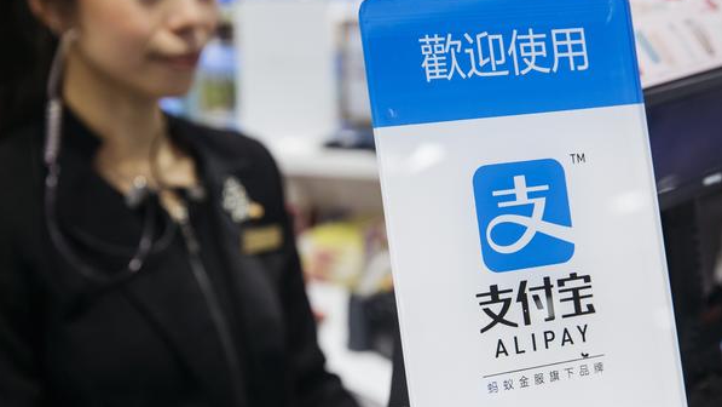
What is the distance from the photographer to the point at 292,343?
1.29 metres

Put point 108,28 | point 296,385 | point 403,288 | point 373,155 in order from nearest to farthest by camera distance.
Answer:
point 403,288 → point 108,28 → point 296,385 → point 373,155

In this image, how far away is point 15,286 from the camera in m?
1.02

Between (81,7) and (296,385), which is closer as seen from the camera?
(81,7)

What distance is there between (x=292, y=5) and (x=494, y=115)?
6.93 ft

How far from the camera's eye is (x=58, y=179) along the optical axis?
110 centimetres

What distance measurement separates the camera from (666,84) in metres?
0.58

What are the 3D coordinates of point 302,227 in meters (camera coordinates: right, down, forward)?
(-0.20, 0.08, 2.58)

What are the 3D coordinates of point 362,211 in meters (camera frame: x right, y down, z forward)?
(0.00, 0.03, 2.52)

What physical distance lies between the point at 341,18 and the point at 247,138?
1.23m

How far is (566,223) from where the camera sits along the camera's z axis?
17.6 inches

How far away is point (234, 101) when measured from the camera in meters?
2.83

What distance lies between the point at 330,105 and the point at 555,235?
2.14 meters

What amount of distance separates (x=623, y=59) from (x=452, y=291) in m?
0.18

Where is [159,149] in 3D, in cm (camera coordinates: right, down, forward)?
(-34, -9, 125)

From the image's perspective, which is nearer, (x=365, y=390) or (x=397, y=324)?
(x=397, y=324)

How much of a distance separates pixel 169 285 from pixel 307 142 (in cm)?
146

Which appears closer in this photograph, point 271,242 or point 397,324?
point 397,324

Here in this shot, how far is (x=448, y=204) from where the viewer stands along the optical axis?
0.42 metres

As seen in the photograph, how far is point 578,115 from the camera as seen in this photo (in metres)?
0.45

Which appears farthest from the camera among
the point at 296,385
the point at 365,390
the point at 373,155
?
the point at 373,155

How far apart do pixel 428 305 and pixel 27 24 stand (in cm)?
100

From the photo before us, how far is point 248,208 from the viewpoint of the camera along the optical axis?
1.27 metres
